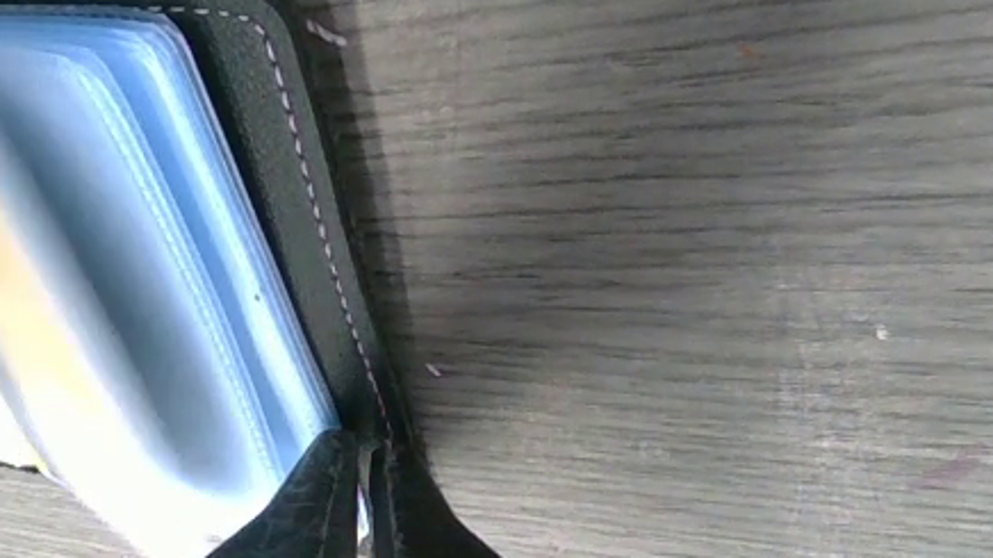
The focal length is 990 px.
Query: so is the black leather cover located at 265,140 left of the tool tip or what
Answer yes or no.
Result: yes
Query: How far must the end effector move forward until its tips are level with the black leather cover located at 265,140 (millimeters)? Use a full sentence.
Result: To be level with the black leather cover located at 265,140, the gripper must still advance 7 mm.
